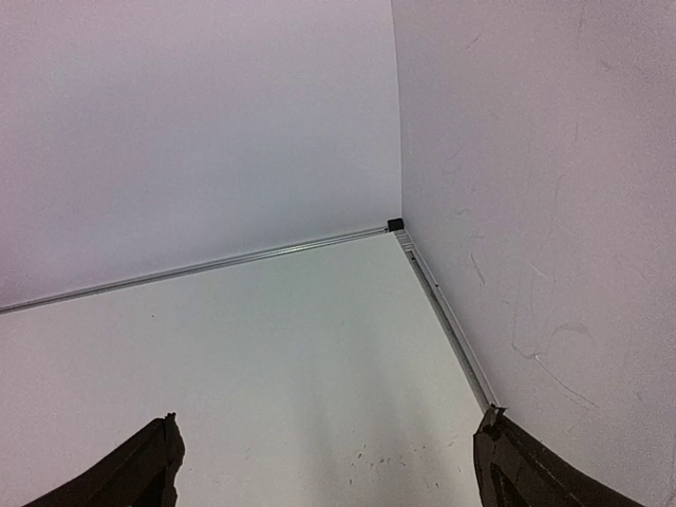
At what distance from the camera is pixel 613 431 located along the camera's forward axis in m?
0.206

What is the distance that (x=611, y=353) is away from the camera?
8.49 inches

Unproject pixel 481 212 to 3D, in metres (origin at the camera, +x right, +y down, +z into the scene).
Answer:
(0.179, -0.049, 0.407)

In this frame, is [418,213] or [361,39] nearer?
[361,39]

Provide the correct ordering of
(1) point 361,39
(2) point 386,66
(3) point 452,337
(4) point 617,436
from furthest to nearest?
(2) point 386,66
(1) point 361,39
(3) point 452,337
(4) point 617,436

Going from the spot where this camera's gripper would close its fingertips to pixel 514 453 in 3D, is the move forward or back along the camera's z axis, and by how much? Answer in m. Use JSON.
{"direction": "back", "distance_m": 0.018}

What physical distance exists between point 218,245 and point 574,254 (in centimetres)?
62.0

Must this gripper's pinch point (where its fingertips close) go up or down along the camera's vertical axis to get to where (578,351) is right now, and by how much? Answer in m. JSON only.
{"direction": "down", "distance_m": 0.032}

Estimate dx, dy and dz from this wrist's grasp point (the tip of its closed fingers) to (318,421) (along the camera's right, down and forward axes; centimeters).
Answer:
(-1.7, 15.2, 31.7)

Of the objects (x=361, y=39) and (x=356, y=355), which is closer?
(x=356, y=355)

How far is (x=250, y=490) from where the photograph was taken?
1.136 ft

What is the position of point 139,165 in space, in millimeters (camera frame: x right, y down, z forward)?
(-339, -159, 576)

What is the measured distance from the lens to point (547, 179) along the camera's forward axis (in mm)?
273

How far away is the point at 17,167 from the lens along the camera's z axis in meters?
0.515

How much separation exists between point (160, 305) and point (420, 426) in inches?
19.00

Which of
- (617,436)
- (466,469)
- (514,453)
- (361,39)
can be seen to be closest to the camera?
(514,453)

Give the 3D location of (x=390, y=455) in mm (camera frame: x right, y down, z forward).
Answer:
(67, 227, 365)

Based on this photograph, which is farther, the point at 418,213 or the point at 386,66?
the point at 418,213

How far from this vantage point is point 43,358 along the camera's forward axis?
524 millimetres

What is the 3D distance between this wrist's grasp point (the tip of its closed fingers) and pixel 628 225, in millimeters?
231

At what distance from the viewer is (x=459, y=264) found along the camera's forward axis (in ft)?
1.591

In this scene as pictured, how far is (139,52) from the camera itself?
0.463 metres

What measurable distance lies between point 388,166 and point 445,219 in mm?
194

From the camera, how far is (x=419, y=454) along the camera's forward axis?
360 millimetres

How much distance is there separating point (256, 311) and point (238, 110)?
0.329 m

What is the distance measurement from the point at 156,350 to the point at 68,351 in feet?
0.675

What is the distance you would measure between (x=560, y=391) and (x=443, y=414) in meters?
0.154
